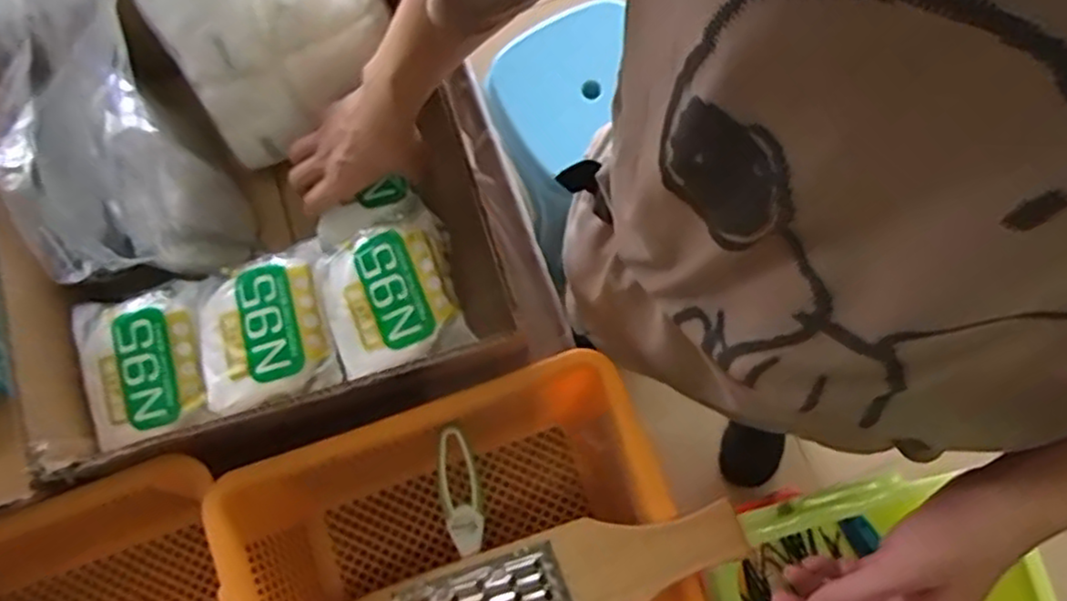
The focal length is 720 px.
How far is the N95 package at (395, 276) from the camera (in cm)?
66.6
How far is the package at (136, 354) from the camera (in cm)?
65.1
